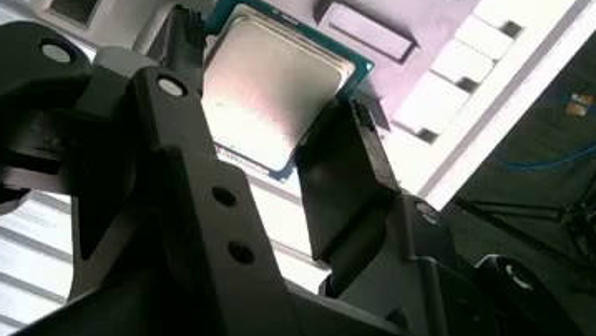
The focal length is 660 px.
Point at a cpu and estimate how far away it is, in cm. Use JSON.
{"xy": [281, 85], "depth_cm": 15.8}
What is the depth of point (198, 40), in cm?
15.0
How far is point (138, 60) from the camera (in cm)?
12.8
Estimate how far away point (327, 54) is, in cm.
15.6
